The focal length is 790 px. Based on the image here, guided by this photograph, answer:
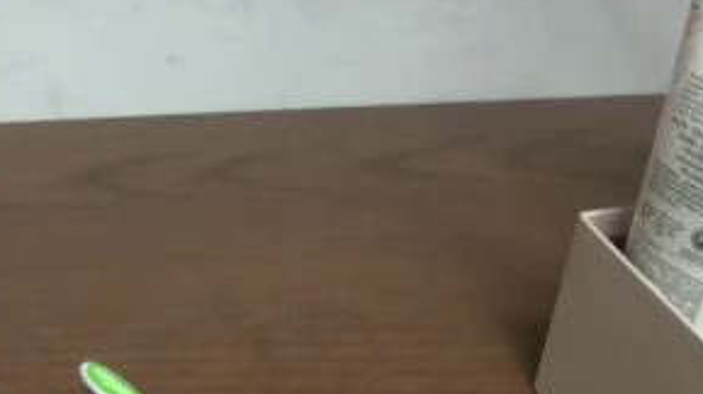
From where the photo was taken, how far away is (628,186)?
54.5 centimetres

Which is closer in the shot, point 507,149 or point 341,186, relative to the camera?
point 341,186

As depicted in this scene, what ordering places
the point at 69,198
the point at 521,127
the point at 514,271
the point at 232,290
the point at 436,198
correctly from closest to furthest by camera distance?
the point at 232,290, the point at 514,271, the point at 69,198, the point at 436,198, the point at 521,127

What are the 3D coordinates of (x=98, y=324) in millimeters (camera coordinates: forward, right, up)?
(376, -125, -63)

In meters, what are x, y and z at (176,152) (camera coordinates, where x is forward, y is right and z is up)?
(0.547, -0.123, 0.031)

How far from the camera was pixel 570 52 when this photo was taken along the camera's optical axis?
0.655m

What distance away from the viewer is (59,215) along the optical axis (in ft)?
1.513

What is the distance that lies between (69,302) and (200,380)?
3.59 inches

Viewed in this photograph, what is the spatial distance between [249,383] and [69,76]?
1.051ft

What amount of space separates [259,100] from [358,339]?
280 millimetres

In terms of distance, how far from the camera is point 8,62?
1.802ft

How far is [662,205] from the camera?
0.910 ft

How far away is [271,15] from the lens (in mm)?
582

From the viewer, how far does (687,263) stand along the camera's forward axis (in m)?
0.268

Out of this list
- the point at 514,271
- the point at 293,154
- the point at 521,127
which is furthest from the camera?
the point at 521,127

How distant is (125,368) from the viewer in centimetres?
34.9

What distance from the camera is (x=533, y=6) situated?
62.8 centimetres

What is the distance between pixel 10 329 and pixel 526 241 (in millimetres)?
290

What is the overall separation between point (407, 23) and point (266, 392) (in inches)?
13.79

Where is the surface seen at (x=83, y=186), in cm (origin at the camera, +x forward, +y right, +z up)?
(49.6, -17.3, 0.7)

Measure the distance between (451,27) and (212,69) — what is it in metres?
0.182

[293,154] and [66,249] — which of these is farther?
[293,154]
